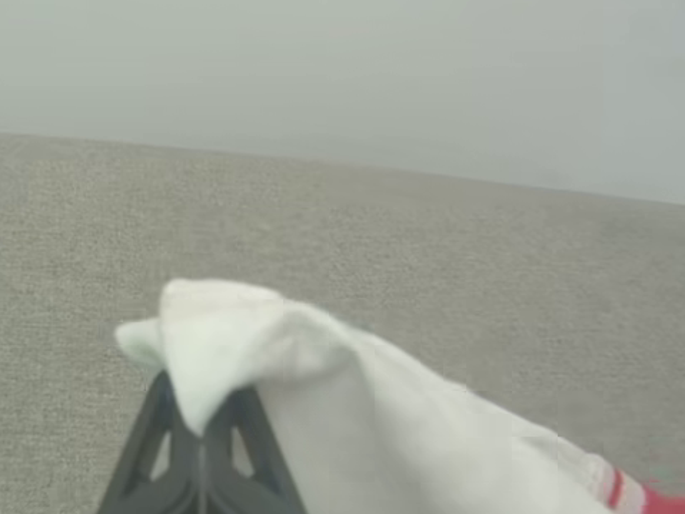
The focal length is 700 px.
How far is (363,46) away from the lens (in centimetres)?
64.5

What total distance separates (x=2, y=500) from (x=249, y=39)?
0.493m

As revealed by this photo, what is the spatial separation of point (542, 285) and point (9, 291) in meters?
0.268

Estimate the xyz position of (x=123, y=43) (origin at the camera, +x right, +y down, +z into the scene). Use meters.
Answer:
(-0.183, -0.178, 0.584)

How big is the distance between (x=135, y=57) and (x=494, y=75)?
32.8 cm

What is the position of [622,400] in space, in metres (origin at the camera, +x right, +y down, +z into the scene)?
(0.119, 0.062, 0.318)

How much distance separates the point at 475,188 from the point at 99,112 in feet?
1.075

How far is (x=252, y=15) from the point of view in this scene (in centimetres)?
60.4

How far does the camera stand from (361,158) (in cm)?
70.2

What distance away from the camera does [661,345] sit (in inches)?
14.39

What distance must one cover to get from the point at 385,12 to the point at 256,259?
1.218ft

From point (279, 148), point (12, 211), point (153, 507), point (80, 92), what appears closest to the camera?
point (153, 507)

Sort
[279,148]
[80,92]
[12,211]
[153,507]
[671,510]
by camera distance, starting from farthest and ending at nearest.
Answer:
[279,148]
[80,92]
[12,211]
[671,510]
[153,507]

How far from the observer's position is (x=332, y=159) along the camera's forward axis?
0.693 m

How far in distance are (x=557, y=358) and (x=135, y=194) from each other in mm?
228

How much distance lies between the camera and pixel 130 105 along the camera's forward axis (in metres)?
0.612

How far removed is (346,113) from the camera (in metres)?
0.674

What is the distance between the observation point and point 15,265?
11.36 inches

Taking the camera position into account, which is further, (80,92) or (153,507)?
(80,92)

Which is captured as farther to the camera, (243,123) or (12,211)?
(243,123)

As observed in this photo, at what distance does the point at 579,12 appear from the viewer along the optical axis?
27.09 inches

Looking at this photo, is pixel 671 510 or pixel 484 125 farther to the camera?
pixel 484 125

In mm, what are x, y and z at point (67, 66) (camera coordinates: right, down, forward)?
(-231, -162, 582)
